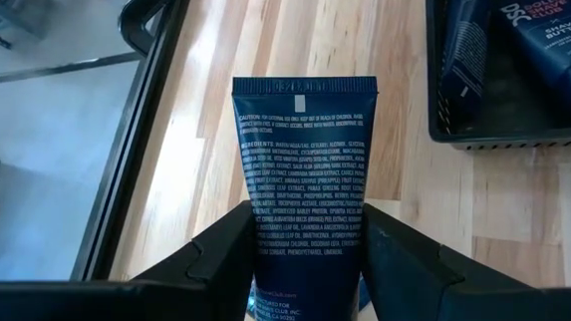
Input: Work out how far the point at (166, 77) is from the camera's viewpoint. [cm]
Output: It's about 38.9 centimetres away.
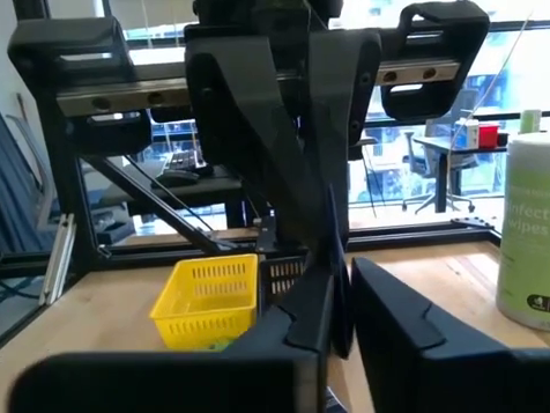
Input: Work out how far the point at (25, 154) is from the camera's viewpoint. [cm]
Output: It's about 279.2 centimetres away.
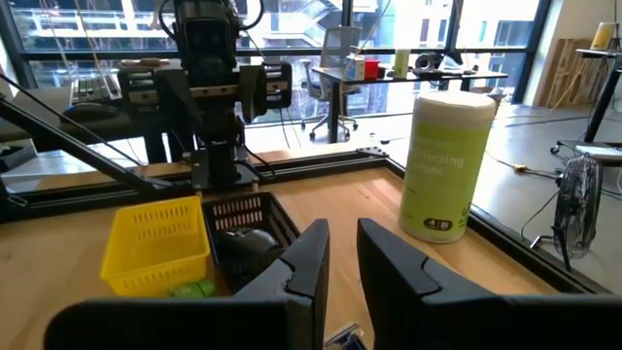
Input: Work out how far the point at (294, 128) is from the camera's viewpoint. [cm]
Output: It's about 347.0 centimetres away.
